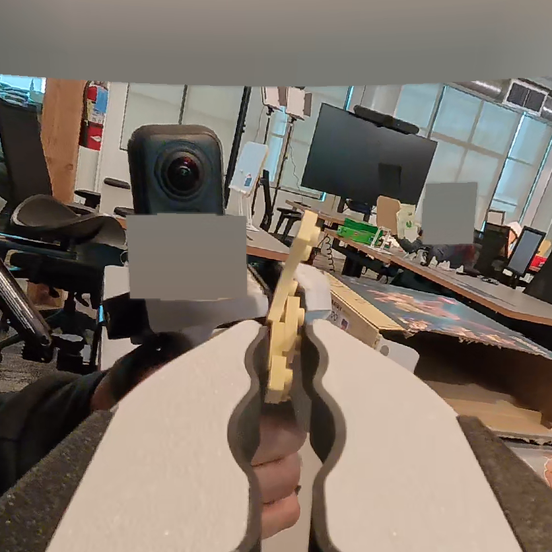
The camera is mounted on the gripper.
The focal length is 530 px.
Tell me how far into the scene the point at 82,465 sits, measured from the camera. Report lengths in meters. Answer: Maybe 0.08 meters.
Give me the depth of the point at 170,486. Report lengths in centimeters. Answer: Close to 8 centimeters.
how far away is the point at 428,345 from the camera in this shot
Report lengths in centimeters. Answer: I'd say 80 centimeters.
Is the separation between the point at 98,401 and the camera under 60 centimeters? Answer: Yes.
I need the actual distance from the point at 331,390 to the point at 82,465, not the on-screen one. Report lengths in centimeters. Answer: Somewhere around 5 centimeters.
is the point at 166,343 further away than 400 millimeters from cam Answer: No.
